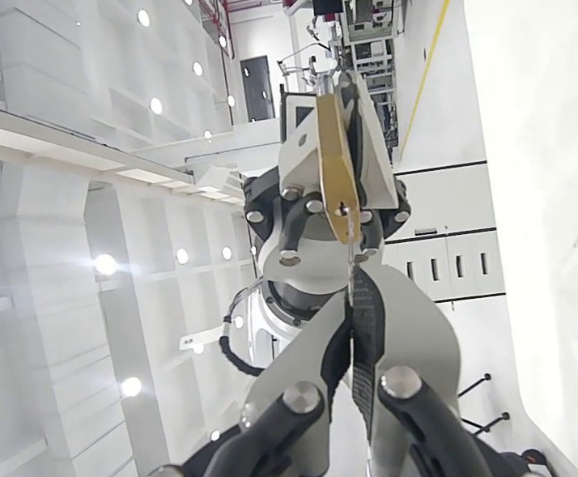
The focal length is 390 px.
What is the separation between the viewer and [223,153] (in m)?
6.071

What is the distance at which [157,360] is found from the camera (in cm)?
488.5

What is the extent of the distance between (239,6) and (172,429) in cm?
718.1

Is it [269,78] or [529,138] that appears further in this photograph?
[269,78]

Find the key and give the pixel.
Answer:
[350,263]

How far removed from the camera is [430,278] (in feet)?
6.999

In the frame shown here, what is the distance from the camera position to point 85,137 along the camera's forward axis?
4.325 metres

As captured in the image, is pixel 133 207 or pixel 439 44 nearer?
pixel 439 44

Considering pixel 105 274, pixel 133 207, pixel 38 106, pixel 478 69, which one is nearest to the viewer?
pixel 478 69

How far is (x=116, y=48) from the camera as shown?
5.233m

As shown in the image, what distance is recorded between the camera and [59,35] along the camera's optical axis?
428.9cm

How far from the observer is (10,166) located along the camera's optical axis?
12.151ft

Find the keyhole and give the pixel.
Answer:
(341, 208)

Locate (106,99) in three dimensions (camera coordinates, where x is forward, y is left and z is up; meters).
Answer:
(4.807, 2.077, 1.612)

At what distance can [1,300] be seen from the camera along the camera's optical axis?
11.523ft

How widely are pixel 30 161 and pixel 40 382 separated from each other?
204.4 centimetres

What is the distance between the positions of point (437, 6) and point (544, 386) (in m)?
3.892

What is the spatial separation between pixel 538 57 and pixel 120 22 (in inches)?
238.77

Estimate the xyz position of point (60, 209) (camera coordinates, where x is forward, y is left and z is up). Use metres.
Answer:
(4.060, 2.252, 0.299)
